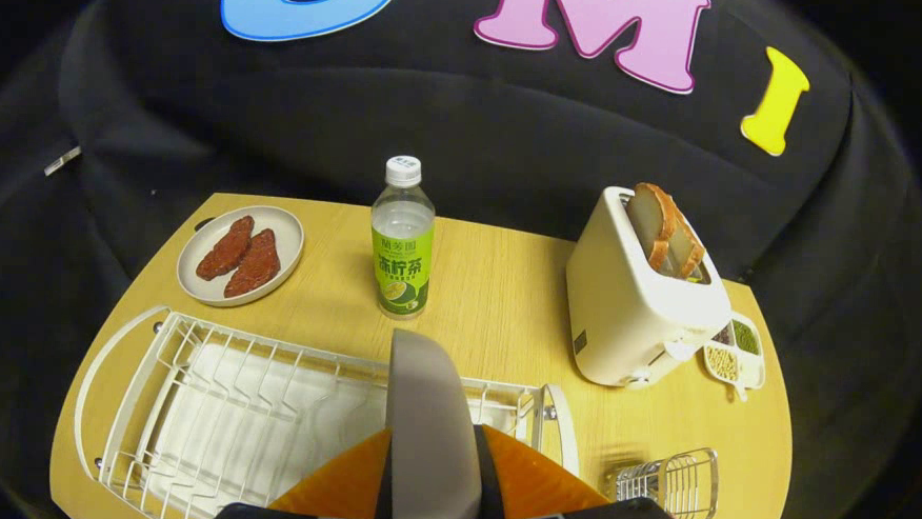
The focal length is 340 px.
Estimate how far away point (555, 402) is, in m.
0.236
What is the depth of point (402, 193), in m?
0.273
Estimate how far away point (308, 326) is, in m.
0.369
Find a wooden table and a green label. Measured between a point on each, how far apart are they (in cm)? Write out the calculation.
Wooden table: at (495, 303), depth ~ 42.4 cm
Green label: at (402, 248), depth ~ 29.6 cm
Gap in the image plane ~ 11.6 cm
Depth gap = 42.4 - 29.6 = 12.8 cm
Distance = sqrt(gap in the image plane**2 + depth gap**2) = sqrt(11.6**2 + 12.8**2) = 17.3 cm
